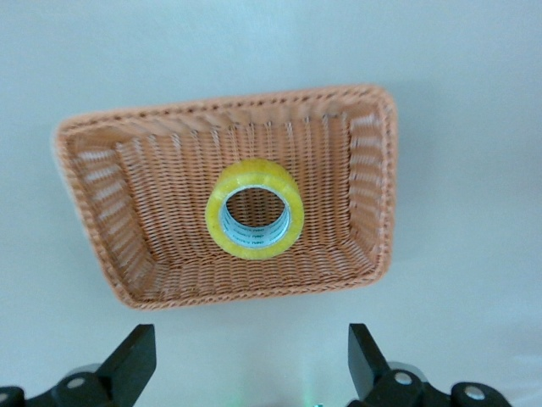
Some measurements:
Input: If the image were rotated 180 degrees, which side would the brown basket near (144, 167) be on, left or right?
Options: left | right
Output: right
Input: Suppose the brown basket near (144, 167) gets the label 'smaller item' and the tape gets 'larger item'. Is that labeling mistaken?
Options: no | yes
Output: yes
